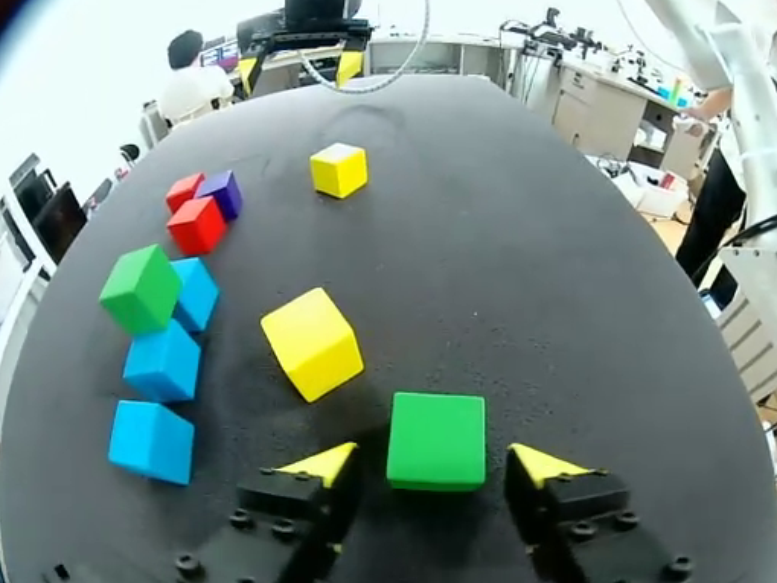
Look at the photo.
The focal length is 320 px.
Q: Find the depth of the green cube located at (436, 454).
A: roughly 3.7 in
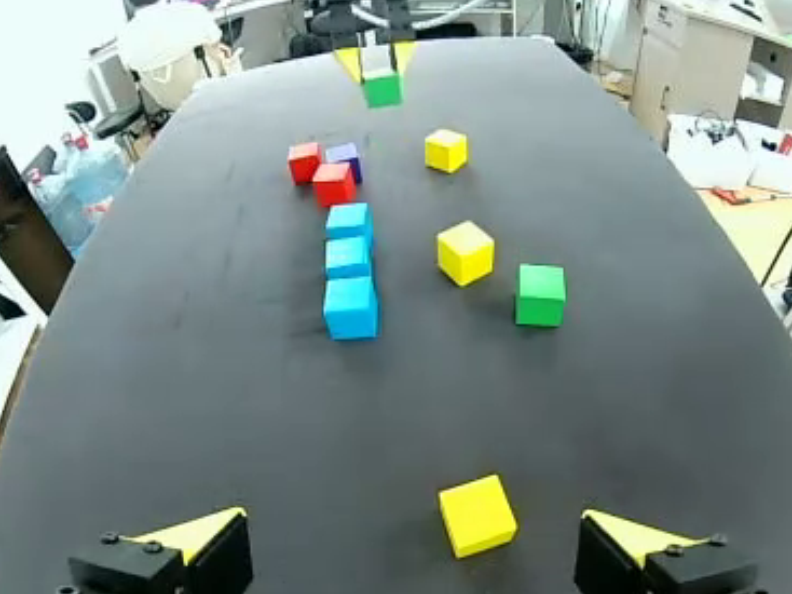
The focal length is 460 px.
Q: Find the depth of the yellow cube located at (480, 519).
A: roughly 8.0 in
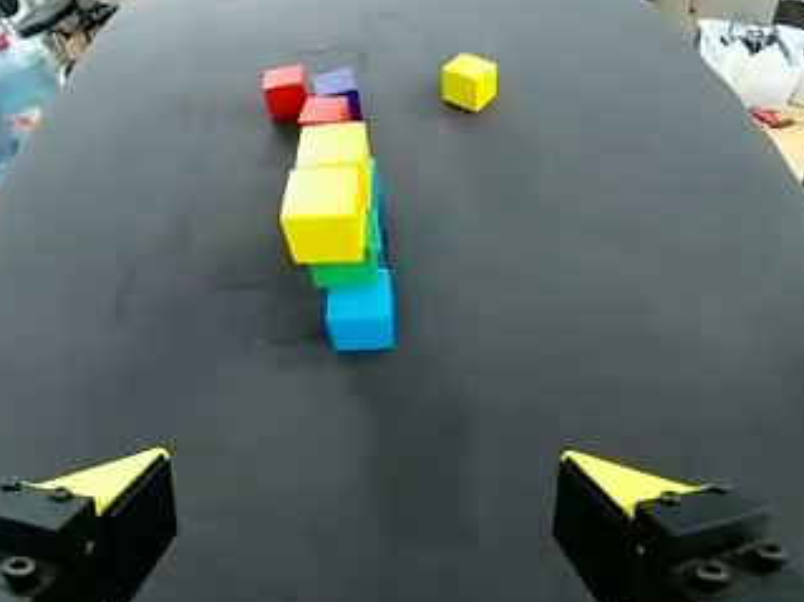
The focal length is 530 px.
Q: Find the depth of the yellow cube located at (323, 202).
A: roughly 8.3 in
